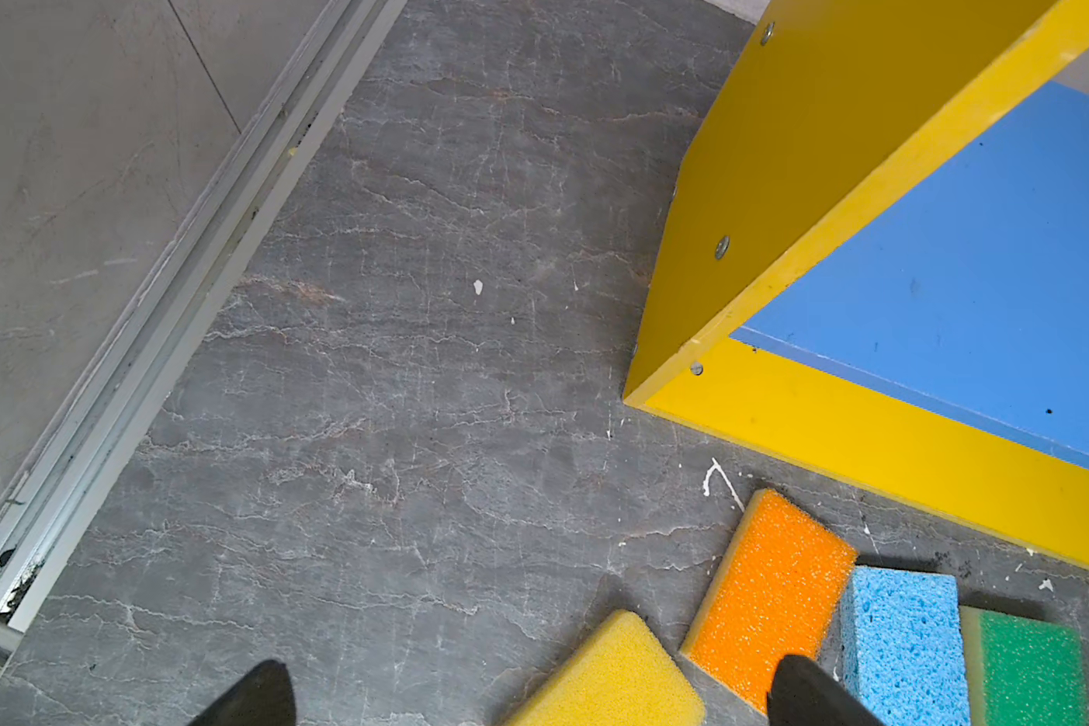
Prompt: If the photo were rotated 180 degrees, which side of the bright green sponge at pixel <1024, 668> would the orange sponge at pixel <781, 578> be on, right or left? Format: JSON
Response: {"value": "right"}

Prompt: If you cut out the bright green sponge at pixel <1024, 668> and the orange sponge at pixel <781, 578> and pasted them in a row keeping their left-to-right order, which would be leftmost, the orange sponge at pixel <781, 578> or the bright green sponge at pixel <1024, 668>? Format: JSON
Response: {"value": "the orange sponge"}

